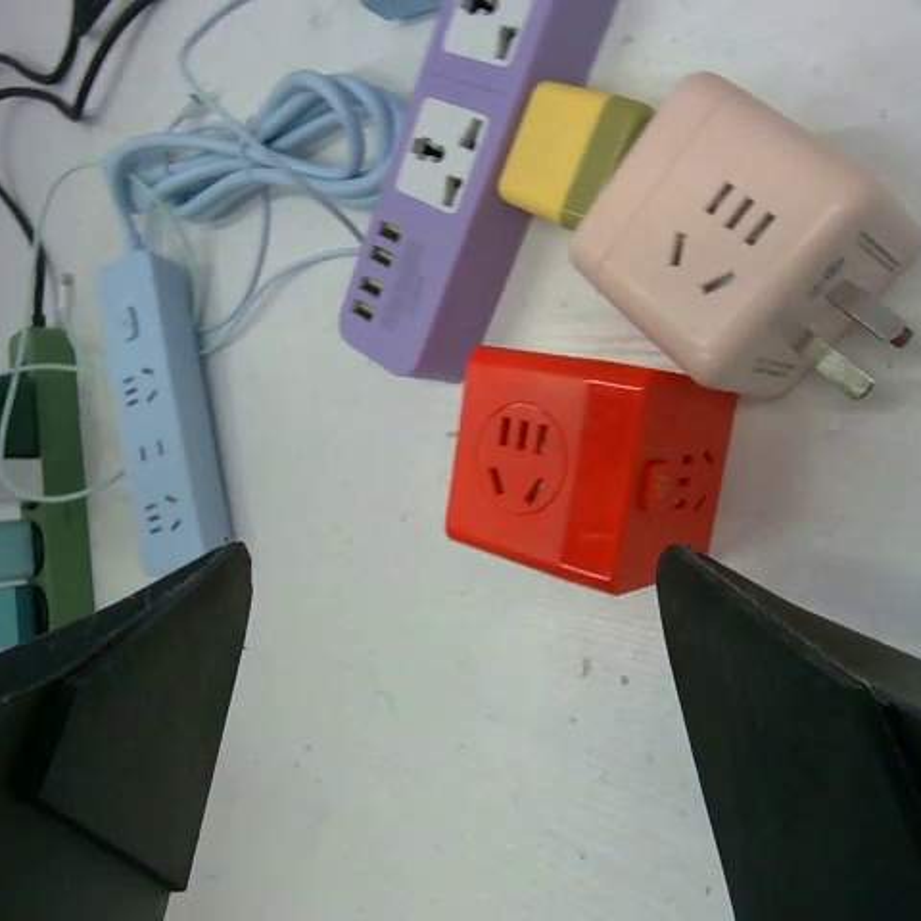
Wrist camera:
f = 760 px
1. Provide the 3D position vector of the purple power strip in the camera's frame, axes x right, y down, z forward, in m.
(0.005, -0.097, 0.253)
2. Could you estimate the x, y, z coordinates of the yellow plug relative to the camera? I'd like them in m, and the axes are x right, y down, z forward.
(0.034, -0.098, 0.232)
